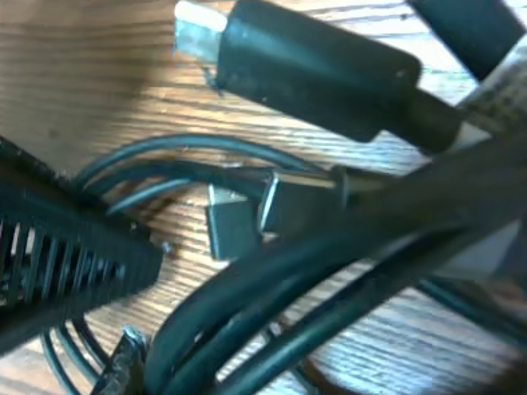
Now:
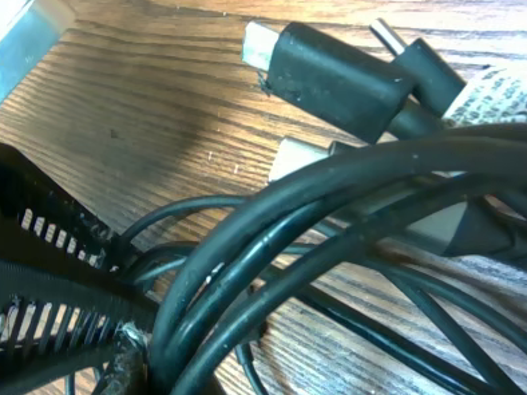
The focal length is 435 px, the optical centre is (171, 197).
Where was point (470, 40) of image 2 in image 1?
out of view
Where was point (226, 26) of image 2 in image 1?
[159, 9]
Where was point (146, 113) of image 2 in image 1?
[86, 106]
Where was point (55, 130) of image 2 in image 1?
out of view
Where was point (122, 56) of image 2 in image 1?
[53, 54]
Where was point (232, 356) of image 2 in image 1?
hidden
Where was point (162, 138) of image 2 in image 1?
[106, 128]
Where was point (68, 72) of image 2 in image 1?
out of view
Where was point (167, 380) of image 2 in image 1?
on the gripper
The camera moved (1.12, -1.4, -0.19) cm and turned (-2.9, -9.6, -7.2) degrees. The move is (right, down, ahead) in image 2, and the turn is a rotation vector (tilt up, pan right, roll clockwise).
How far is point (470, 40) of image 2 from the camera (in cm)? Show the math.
Match in image 1: out of view, so can't triangulate
Estimated depth: about 10.5 cm
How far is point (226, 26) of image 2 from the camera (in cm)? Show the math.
Match in image 1: (159, 9)
Lens distortion: small
With the camera's turn undone = (159, 9) rotated by (2.9, 9.6, 7.2) degrees = (259, -16)
Parallax in y = -16 - 26 = -42 px
Pixels from centre = -16 - 197 = -213 px
Depth = (focal length * move down - pixels from centre * move ahead) / parallax = (435 * (-1.4) - (-213) * (-0.19)) / (-42) = (-609 - 40.47) / (-42) = -649.47 / (-42) = 15.5 cm
